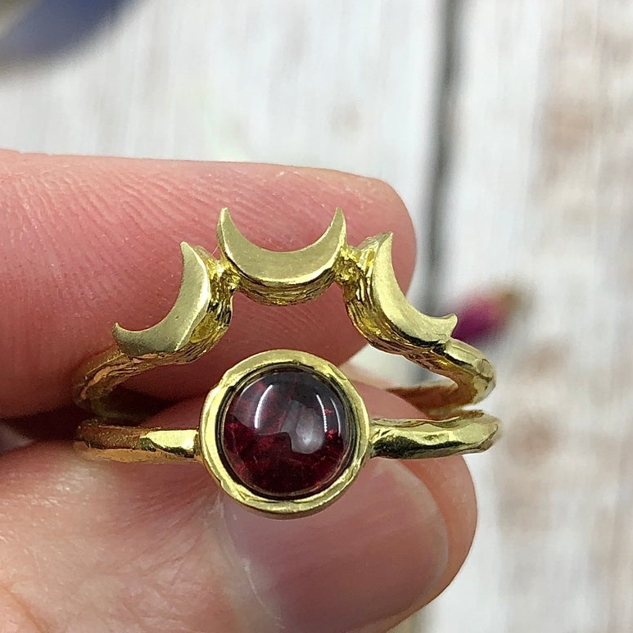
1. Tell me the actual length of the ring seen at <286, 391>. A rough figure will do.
0.02 m.
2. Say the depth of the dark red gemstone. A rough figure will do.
0.07 m.
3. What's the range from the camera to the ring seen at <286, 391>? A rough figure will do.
0.07 m.
